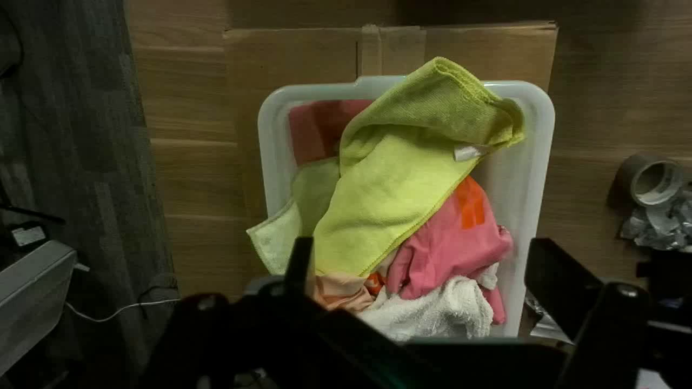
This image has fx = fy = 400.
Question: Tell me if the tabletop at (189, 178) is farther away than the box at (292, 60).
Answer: yep

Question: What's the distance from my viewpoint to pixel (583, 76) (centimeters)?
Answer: 65.8 centimeters

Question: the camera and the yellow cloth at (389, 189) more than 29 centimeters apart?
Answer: yep

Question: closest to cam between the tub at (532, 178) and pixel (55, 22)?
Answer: the tub at (532, 178)

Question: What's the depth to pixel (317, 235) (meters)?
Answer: 0.424 meters

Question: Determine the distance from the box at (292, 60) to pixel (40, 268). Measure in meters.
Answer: 1.681 meters

